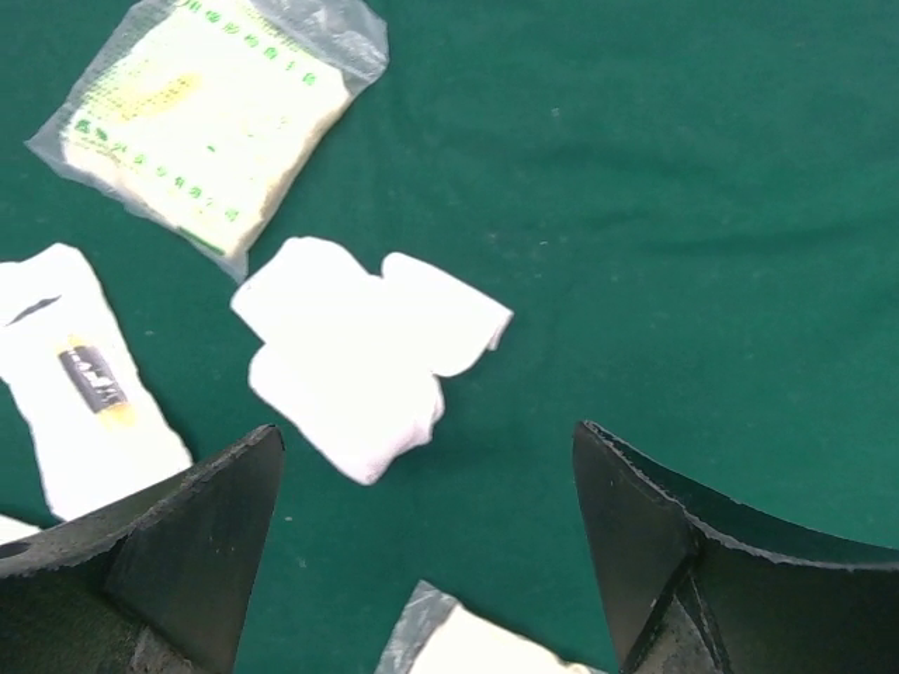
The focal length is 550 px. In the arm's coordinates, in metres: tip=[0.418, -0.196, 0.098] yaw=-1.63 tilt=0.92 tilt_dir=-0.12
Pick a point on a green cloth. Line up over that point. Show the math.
Green cloth: pixel (663, 179)
Where the gripper would land: (422, 418)
Error right in the image ≈ 0.108 m
Error up in the image ≈ 0.105 m
Image right, in the arm's axes = (cos(yaw), sin(yaw)) = (cos(-1.63), sin(-1.63)) = (-0.059, -0.998)
Image up, in the arm's axes = (-sin(yaw), cos(yaw)) = (0.998, -0.059)
Move = error right · image right + error up · image up = 0.108 · (-0.059, -0.998) + 0.105 · (0.998, -0.059) = (0.098, -0.114) m
Goal = tip + move = (0.418, -0.196) + (0.098, -0.114) = (0.516, -0.310) m
Distance to move = √(0.098² + (-0.114)²) = 0.150 m
Already lined up (within 0.02 m)? 0.150 ≥ 0.02, so no
